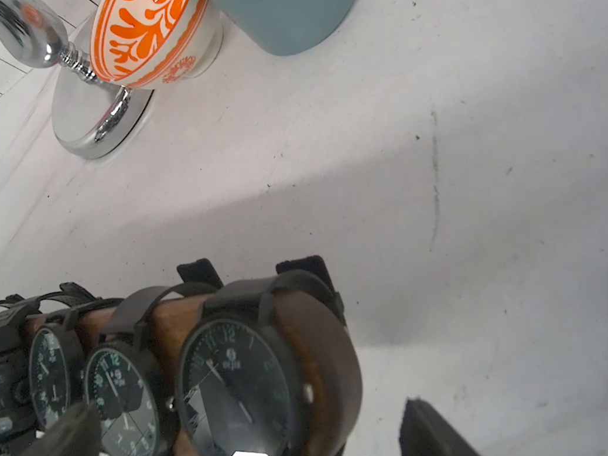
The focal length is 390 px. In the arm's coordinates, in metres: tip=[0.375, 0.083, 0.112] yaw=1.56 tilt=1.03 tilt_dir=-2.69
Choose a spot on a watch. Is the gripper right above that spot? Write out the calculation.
Watch: pixel (128, 390)
Spot straight below the gripper: (263, 424)
Error right in the picture ≈ -0.052 m
Error up in the picture ≈ 0.007 m
Picture right, in the arm's axes = (cos(yaw), sin(yaw)) = (cos(1.56), sin(1.56)) = (0.011, 1.000)
Picture up, in the arm's axes = (-sin(yaw), cos(yaw)) = (-1.000, 0.011)
Move = error right × picture right + error up × picture up = -0.052 × (0.011, 1.000) + 0.007 × (-1.000, 0.011) = (-0.008, -0.052) m
Goal = tip + move = (0.375, 0.083) + (-0.008, -0.052) = (0.367, 0.031) m
Length of the move = √((-0.008)² + (-0.052)²) = 0.053 m
Lined up (within 0.02 m)? 0.053 ≥ 0.02, so no
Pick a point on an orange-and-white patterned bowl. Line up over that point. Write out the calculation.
Orange-and-white patterned bowl: pixel (159, 9)
Spot straight below the gripper: (263, 424)
Error right in the picture ≈ -0.131 m
Error up in the picture ≈ 0.266 m
Picture right, in the arm's axes = (cos(yaw), sin(yaw)) = (cos(1.56), sin(1.56)) = (0.011, 1.000)
Picture up, in the arm's axes = (-sin(yaw), cos(yaw)) = (-1.000, 0.011)
Move = error right × picture right + error up × picture up = -0.131 × (0.011, 1.000) + 0.266 × (-1.000, 0.011) = (-0.267, -0.128) m
Goal = tip + move = (0.375, 0.083) + (-0.267, -0.128) = (0.108, -0.045) m
Length of the move = √((-0.267)² + (-0.128)²) = 0.296 m
Lined up already (within 0.02 m)? 0.296 ≥ 0.02, so no
